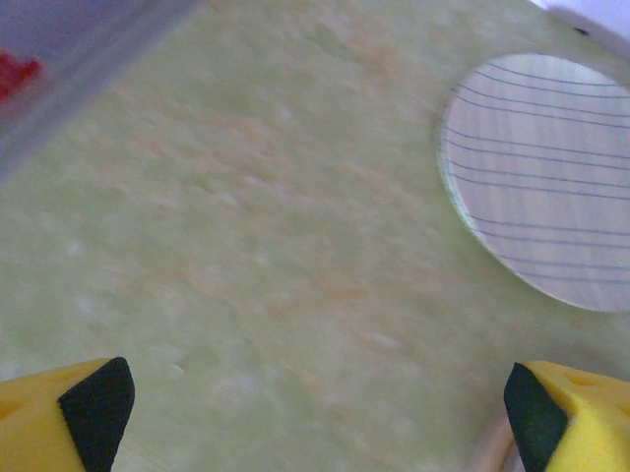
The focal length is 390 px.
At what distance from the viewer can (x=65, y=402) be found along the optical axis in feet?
0.243

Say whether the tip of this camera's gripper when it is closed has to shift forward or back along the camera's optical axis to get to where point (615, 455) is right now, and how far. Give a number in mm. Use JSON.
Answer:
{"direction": "back", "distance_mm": 32}

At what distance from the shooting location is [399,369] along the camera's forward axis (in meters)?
0.284

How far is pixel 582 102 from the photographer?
380mm

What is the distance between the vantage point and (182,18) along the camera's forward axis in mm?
352

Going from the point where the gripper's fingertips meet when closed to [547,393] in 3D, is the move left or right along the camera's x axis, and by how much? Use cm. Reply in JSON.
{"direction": "right", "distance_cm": 4.8}

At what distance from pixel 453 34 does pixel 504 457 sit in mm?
393

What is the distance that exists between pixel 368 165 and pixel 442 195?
0.230 feet

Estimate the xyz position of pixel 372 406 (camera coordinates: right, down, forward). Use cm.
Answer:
(4.1, 12.1, 27.2)

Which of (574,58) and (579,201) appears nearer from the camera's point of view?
(579,201)

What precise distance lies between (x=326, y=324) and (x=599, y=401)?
0.734 ft

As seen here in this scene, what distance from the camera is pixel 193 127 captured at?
318mm

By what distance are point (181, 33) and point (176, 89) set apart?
6.1 cm

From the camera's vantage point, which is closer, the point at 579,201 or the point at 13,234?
the point at 13,234

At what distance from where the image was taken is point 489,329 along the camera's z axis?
30.6 centimetres

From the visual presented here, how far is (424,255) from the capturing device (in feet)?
1.040

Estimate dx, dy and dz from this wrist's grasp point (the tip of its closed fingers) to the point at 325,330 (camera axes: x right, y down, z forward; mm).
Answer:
(6, 40, 189)

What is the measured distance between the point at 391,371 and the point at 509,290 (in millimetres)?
124

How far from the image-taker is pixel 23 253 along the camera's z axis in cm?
26.5

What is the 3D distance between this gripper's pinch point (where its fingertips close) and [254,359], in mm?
188

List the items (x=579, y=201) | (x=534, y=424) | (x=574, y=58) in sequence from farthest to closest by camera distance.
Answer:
(x=574, y=58), (x=579, y=201), (x=534, y=424)

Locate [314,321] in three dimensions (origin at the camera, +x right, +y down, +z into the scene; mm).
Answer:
(0, 63, 285)

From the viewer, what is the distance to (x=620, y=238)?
1.109 feet

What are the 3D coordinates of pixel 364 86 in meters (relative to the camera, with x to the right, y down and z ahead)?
(0.047, -0.141, 0.362)

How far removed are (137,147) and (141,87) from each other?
2.30 inches

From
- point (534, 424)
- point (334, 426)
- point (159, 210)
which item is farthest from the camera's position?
point (159, 210)
